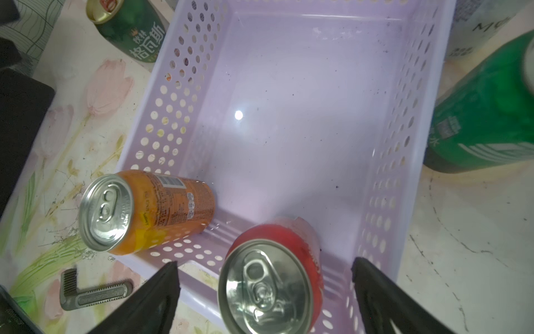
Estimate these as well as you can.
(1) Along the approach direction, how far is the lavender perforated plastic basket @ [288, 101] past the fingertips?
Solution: 18.8 cm ahead.
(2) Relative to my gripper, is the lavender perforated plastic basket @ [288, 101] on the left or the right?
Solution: Right, no doubt.
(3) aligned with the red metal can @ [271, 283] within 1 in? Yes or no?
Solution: yes
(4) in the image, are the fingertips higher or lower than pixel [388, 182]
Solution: The fingertips are lower in the image.
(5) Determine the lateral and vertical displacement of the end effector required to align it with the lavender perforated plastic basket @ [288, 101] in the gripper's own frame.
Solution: Shift 2.9 cm to the right and 4.7 cm up.
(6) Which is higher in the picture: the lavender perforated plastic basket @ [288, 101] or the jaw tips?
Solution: In the picture, the lavender perforated plastic basket @ [288, 101] appears higher than the jaw tips.
